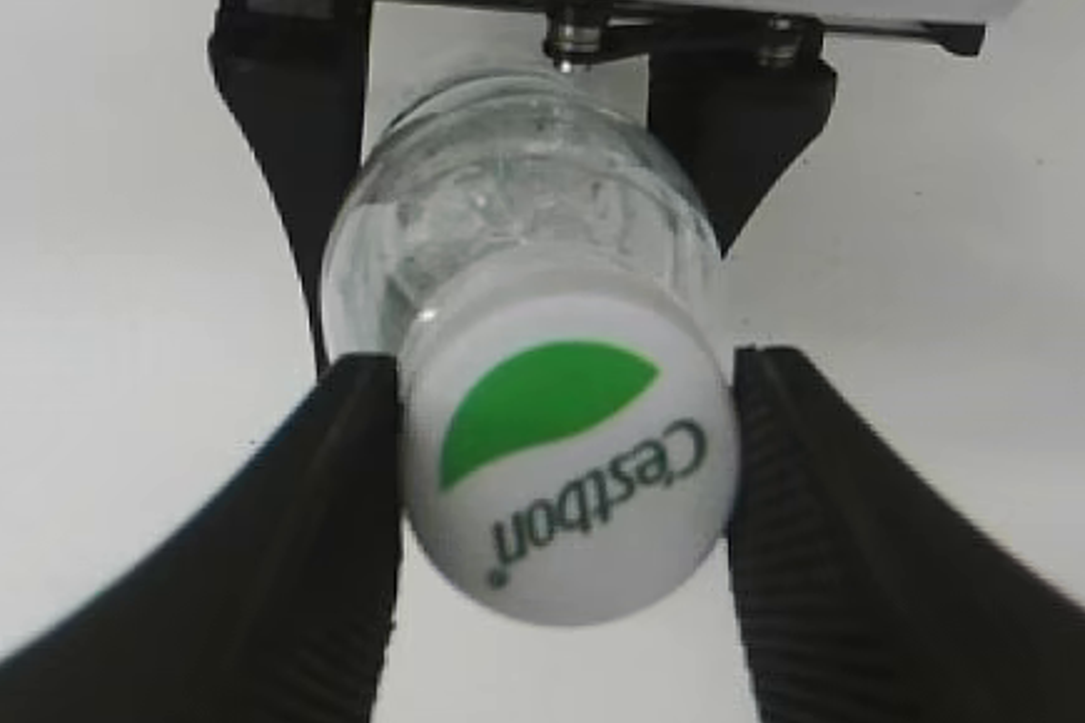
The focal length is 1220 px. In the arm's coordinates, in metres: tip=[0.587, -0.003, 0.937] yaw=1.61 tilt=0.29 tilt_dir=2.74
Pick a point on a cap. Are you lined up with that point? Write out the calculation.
Cap: pixel (567, 484)
Where the gripper would land: (568, 441)
Gap right in the image ≈ -0.002 m
Gap up in the image ≈ 0.001 m
Image right, in the arm's axes = (cos(yaw), sin(yaw)) = (cos(1.61), sin(1.61)) = (-0.039, 0.999)
Image up, in the arm's axes = (-sin(yaw), cos(yaw)) = (-0.999, -0.039)
Move = gap right × image right + gap up × image up = -0.002 × (-0.039, 0.999) + 0.001 × (-0.999, -0.039) = (-0.001, -0.002) m
Target = tip + move = (0.587, -0.003) + (-0.001, -0.002) = (0.586, -0.005) m
Distance to move = √((-0.001)² + (-0.002)²) = 0.002 m
Lined up (within 0.02 m)? 0.002 < 0.02, so yes
